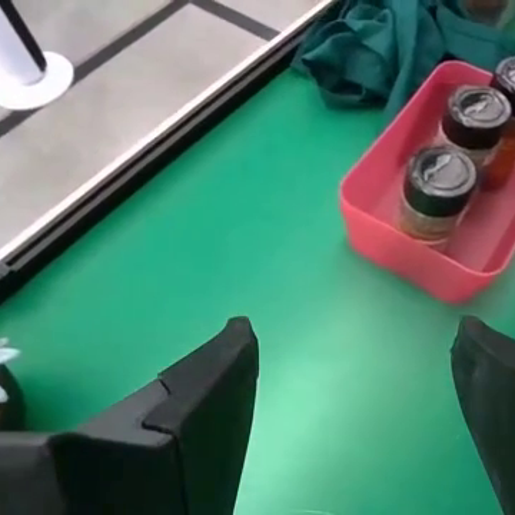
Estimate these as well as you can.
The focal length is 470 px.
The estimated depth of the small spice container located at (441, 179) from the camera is 0.29 metres.
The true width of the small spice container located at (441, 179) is 0.04 metres.
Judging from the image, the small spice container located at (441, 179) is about 0.06 metres long.
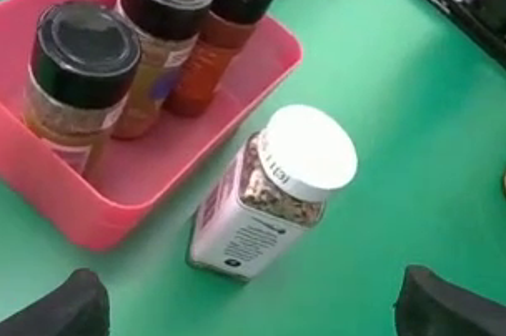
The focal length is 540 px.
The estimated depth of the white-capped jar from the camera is 0.23 metres.
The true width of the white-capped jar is 0.05 metres.
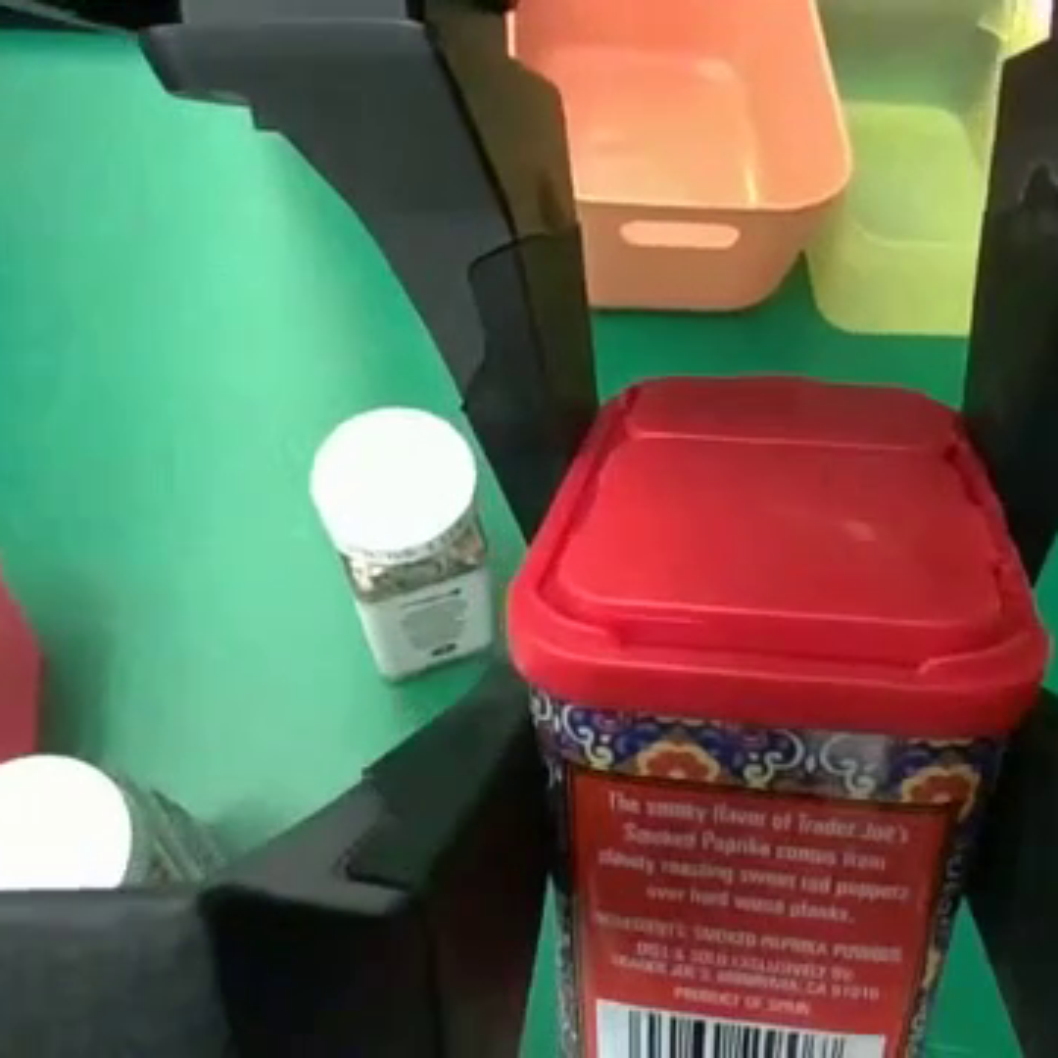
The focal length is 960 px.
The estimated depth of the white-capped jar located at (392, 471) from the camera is 0.27 metres.
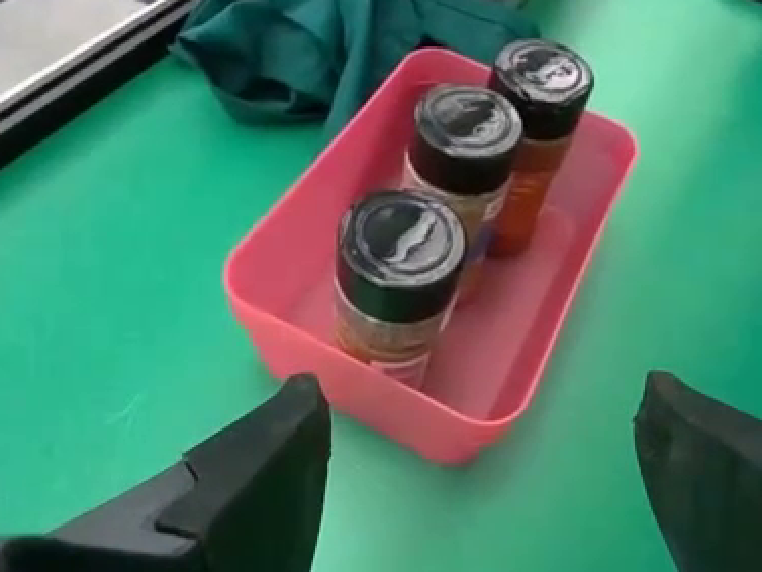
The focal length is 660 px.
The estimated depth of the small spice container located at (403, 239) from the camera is 0.22 metres.
